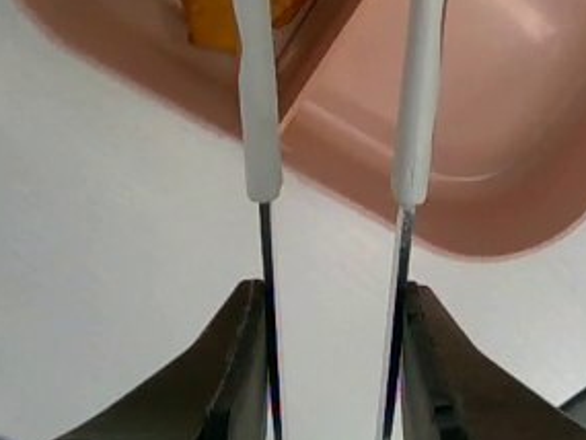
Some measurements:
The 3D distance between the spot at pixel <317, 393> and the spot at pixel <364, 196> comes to 11 centimeters.
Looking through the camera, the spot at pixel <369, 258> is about 29 centimeters away.
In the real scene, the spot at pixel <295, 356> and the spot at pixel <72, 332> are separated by 8 centimeters, point to point.
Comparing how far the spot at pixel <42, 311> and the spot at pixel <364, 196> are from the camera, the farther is the spot at pixel <42, 311>.
